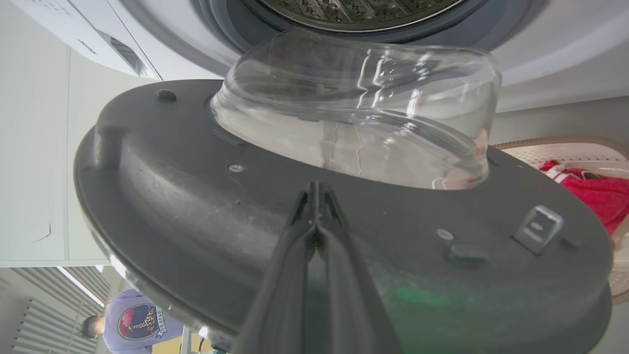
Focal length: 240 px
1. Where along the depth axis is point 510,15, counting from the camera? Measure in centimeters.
22.0 centimeters
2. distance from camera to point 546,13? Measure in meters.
0.208 meters
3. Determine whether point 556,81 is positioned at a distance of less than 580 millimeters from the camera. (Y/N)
Y
